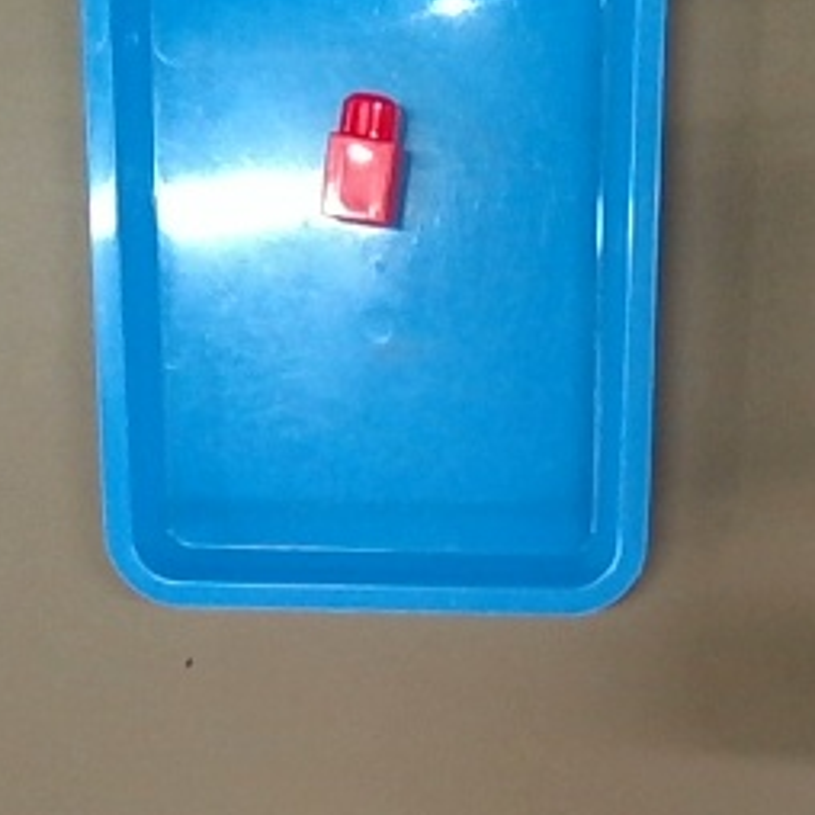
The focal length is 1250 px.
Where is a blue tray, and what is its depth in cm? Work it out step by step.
Location: (357, 418)
Opposite edges: (94, 247), (656, 247)
Size in pixels = 656 - 94 = 562 px
Real size: about 26.3 cm
Distance from the camera = focal length * real size / size in pixels = 1250 * 26.3 / 562 = 58.5 cm
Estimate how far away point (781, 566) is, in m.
0.622
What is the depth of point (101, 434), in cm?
60.4
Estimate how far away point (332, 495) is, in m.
0.626
